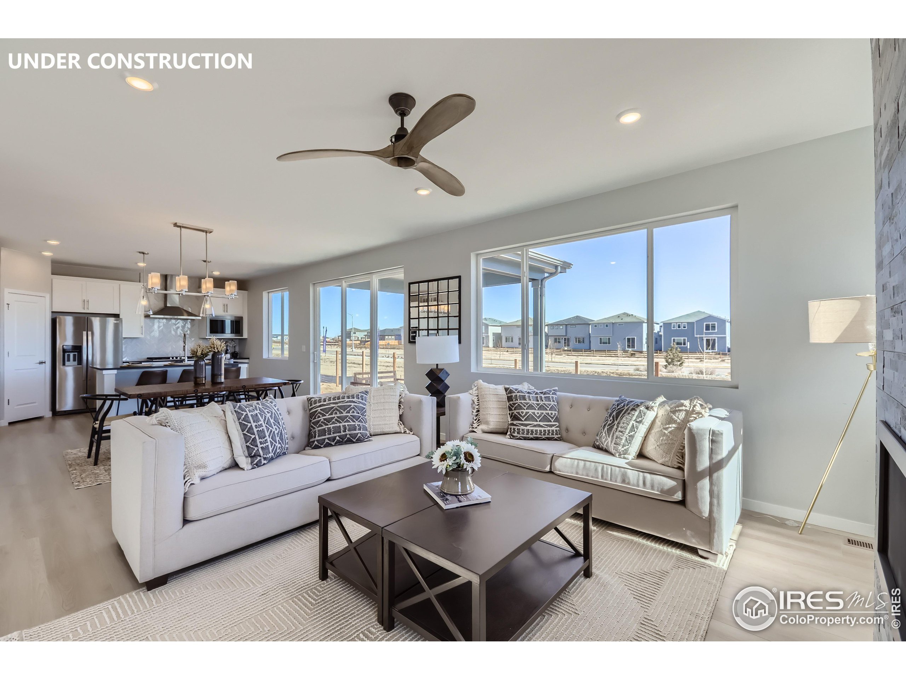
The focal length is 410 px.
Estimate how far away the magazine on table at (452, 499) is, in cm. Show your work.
Opposite edges: (429, 495), (490, 495)
Actual size ≈ 29.9 cm
Size in the image = 490 - 429 = 61 px
Depth = focal length * actual size / size in the image = 410 * 29.9 / 61 = 201.0 cm
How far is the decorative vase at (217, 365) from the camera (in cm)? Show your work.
Opposite edges: (217, 351), (217, 383)
Actual size ≈ 39.8 cm
Size in the image = 383 - 351 = 32 px
Depth = focal length * actual size / size in the image = 410 * 39.8 / 32 = 509.9 cm
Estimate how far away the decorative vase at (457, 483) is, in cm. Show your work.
Opposite edges: (440, 487), (474, 487)
Actual size ≈ 17.5 cm
Size in the image = 474 - 440 = 34 px
Depth = focal length * actual size / size in the image = 410 * 17.5 / 34 = 211.0 cm
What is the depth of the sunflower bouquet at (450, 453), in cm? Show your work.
Opposite edges: (426, 455), (476, 446)
Actual size ≈ 25.6 cm
Size in the image = sqrt((476 - 426)^2 + (455 - 446)^2) = 51 px
Depth = focal length * actual size / size in the image = 410 * 25.6 / 51 = 205.8 cm
